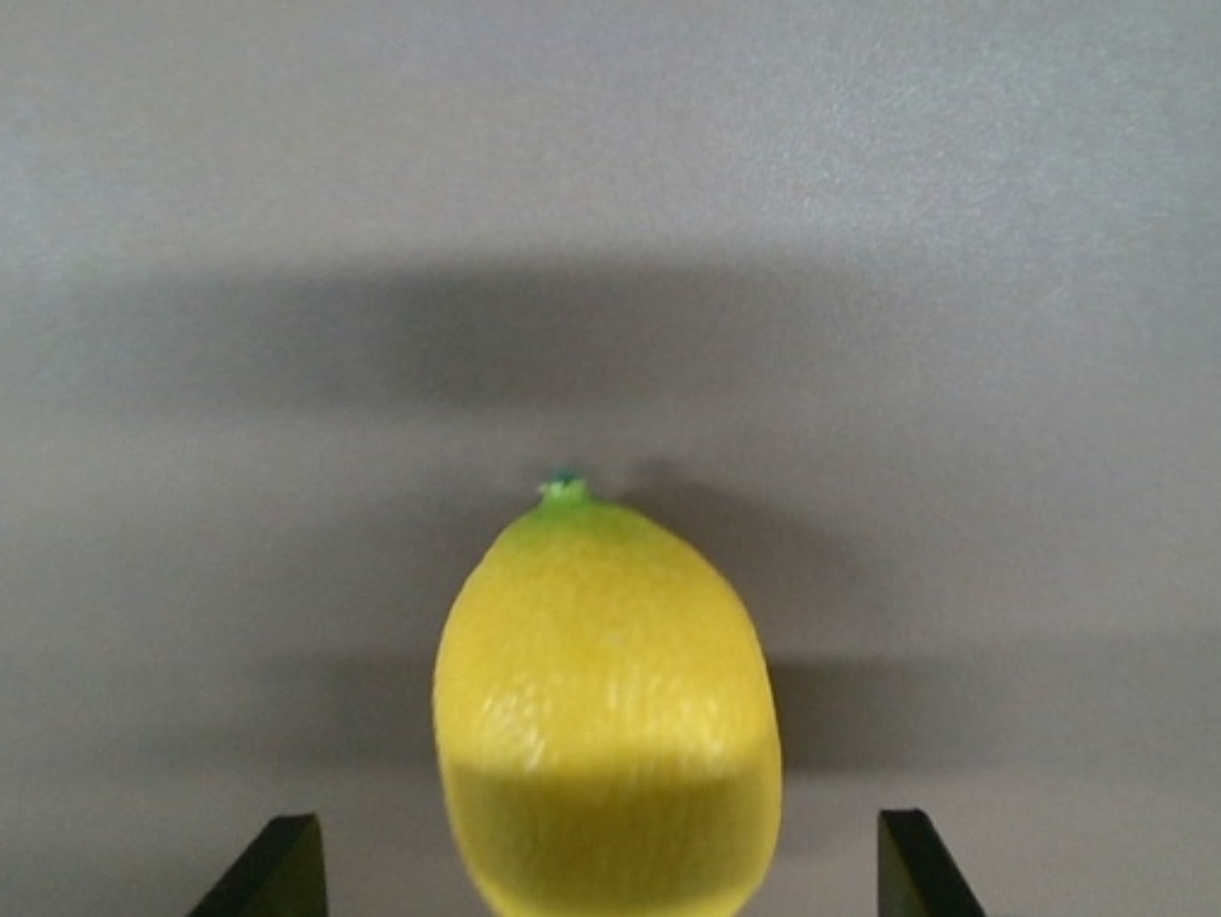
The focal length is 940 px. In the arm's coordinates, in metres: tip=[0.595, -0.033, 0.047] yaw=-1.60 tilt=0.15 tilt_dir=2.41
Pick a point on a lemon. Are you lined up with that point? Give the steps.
Lemon: at (609, 726)
Where the gripper would land: (603, 825)
Error right in the image ≈ 0.002 m
Error up in the image ≈ 0.021 m
Image right, in the arm's axes = (cos(yaw), sin(yaw)) = (cos(-1.60), sin(-1.60)) = (-0.029, -1.000)
Image up, in the arm's axes = (-sin(yaw), cos(yaw)) = (1.000, -0.029)
Move = error right × image right + error up × image up = 0.002 × (-0.029, -1.000) + 0.021 × (1.000, -0.029) = (0.021, -0.003) m
New position = tip + move = (0.595, -0.033) + (0.021, -0.003) = (0.616, -0.036) m
Distance to move = √(0.021² + (-0.003)²) = 0.021 m
Lined up (within 0.02 m)? 0.021 ≥ 0.02, so no
